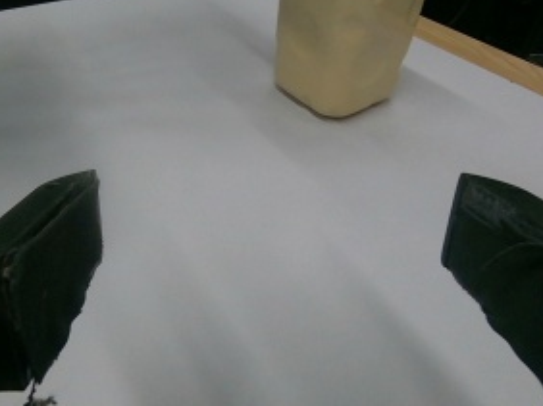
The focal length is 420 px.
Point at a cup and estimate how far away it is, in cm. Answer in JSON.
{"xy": [353, 25], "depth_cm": 26.9}
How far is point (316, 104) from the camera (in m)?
0.321
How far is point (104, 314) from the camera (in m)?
0.211
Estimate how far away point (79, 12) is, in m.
0.480
